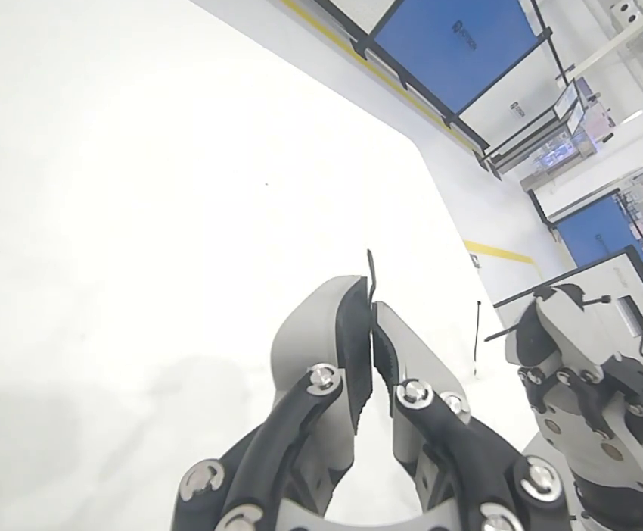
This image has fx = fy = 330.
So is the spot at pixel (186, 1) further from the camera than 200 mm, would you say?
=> Yes.
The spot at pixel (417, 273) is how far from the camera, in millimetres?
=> 452 mm.
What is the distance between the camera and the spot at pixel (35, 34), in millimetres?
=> 234 mm.
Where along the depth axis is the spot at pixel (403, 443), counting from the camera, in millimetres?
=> 83 mm.
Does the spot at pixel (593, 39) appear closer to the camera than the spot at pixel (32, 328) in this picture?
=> No.
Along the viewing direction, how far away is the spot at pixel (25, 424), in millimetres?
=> 156 mm.
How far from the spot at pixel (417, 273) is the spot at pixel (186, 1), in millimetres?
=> 381 mm.
